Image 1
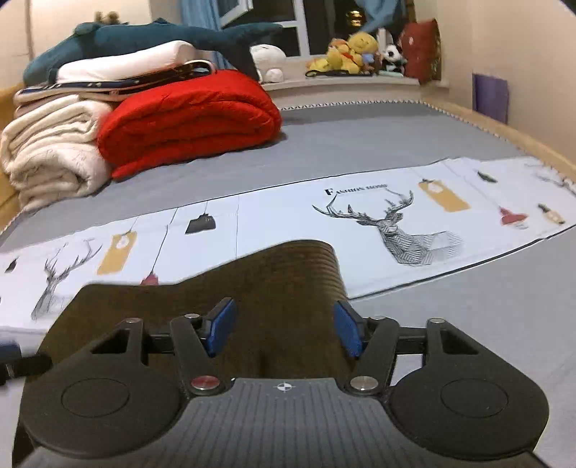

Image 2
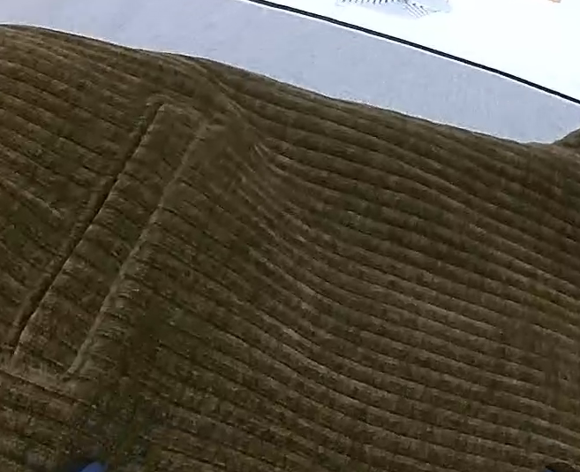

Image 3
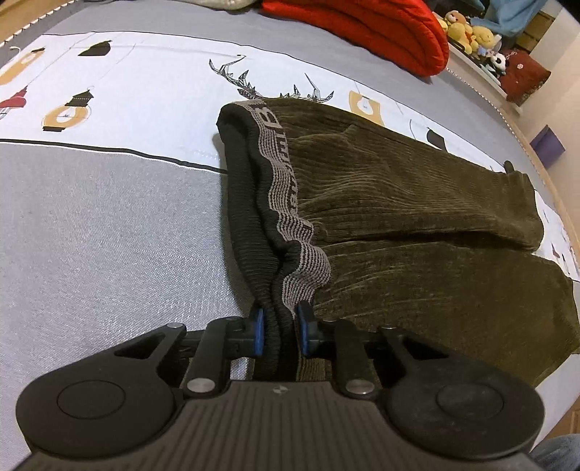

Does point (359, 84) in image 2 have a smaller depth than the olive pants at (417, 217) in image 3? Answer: No
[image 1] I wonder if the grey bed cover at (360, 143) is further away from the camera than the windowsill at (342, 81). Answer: No
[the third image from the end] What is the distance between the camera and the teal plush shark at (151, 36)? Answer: Roughly 68.6 centimetres
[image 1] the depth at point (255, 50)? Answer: Roughly 109.9 centimetres
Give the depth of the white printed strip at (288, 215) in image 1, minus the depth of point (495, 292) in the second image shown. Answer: 20.8 centimetres
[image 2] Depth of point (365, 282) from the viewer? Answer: Roughly 22.0 centimetres
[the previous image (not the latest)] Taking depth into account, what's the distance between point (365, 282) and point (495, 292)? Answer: Roughly 4.8 centimetres
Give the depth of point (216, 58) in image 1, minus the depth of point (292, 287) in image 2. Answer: 61.4 centimetres
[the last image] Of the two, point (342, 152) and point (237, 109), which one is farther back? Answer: Point (342, 152)
